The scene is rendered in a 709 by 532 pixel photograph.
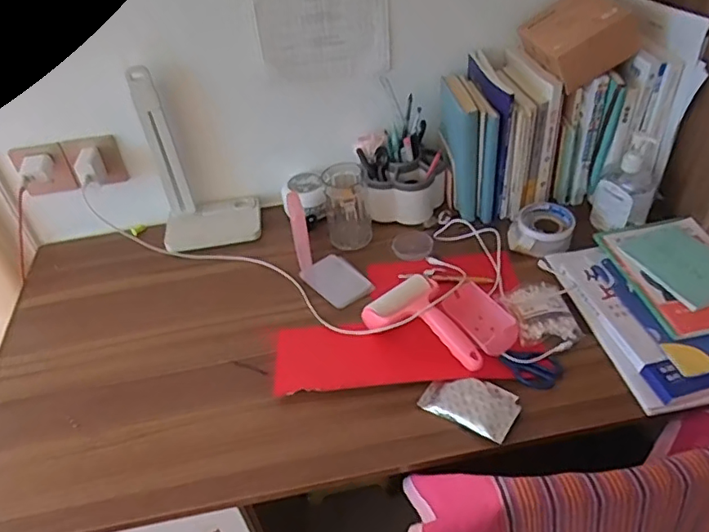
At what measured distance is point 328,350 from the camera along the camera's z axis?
81.9 centimetres

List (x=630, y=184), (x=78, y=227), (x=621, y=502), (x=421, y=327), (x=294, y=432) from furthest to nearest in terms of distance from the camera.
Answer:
1. (x=78, y=227)
2. (x=630, y=184)
3. (x=421, y=327)
4. (x=294, y=432)
5. (x=621, y=502)

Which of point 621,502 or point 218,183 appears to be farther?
point 218,183

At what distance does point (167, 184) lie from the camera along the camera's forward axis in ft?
3.276

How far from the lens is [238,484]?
69.7 cm

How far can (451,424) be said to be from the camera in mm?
710

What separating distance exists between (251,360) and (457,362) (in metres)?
0.288

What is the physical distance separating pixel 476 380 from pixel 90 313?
0.634 metres

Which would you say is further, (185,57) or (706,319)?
(185,57)

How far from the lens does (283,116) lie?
99.0cm

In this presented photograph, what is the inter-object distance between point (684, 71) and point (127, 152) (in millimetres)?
901

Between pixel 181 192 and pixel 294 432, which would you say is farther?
pixel 181 192

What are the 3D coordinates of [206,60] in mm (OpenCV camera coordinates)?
(-242, -335, 934)

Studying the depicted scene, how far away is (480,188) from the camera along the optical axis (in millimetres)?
973

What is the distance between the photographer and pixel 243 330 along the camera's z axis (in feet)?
2.820

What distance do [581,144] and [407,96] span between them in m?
0.304

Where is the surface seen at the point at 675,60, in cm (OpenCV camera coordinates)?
(47.3, -30.2, 84.3)

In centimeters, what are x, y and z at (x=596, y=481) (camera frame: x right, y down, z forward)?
(24.6, 21.9, 58.2)

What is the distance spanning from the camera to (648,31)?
0.890m

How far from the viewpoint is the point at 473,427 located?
2.293 ft

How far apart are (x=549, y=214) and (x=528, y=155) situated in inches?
4.13

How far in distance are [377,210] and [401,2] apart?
0.339m

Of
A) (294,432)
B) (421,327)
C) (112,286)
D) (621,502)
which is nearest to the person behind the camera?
(621,502)
